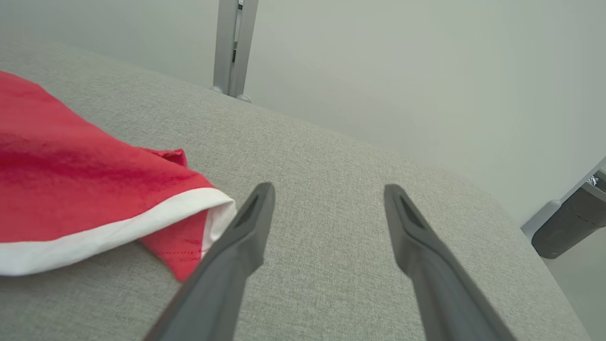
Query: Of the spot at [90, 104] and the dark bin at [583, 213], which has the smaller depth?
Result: The spot at [90, 104].
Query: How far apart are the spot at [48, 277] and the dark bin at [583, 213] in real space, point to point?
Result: 46.9 in.
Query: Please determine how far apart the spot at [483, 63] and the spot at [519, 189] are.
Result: 16.1 in.
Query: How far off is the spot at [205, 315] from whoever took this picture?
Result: 2.5 in.
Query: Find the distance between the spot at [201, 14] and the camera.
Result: 23.9 in.
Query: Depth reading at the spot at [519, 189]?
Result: 29.9 in.
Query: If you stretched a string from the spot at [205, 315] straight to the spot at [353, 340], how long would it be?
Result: 5.9 in.
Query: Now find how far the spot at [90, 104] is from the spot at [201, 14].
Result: 16.8 in.
